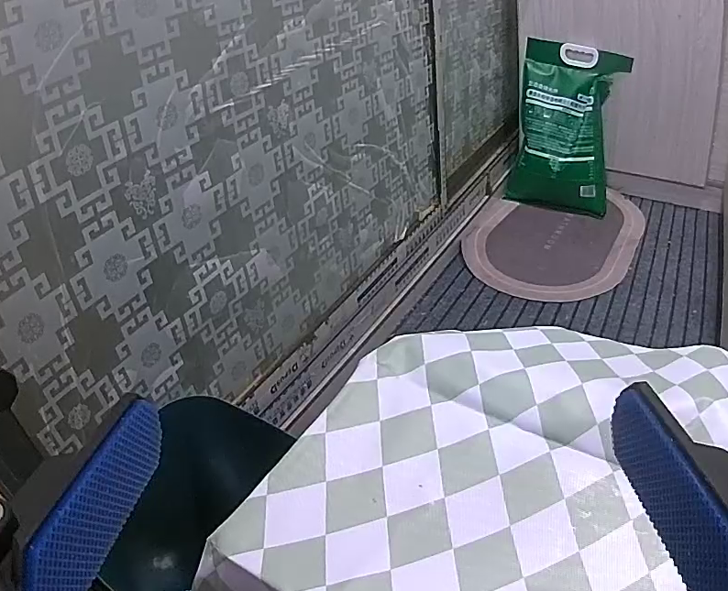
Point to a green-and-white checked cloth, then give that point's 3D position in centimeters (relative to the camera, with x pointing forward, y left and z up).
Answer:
(497, 508), at (26.0, -6.5, -10.7)

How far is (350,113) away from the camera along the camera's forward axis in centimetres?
80.8

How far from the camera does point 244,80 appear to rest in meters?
0.606

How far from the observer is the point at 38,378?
47.4cm

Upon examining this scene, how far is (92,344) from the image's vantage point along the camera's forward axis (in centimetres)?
52.4

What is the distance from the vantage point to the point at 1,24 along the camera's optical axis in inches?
13.59

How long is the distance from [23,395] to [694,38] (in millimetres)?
1423

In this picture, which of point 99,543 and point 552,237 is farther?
point 552,237

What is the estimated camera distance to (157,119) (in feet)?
1.703

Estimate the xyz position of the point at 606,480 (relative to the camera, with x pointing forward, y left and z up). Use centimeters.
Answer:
(26.1, -12.3, -9.9)

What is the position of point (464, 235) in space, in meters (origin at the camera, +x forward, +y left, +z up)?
(1.274, -0.230, 0.135)

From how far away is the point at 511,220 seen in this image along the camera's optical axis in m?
1.322

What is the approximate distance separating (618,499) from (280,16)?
2.040ft

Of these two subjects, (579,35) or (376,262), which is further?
(579,35)

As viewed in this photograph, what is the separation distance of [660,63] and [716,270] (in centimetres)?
51.4

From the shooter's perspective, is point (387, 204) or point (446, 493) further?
point (387, 204)

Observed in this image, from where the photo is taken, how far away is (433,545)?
24.7cm

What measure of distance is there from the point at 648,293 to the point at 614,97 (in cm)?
53.5
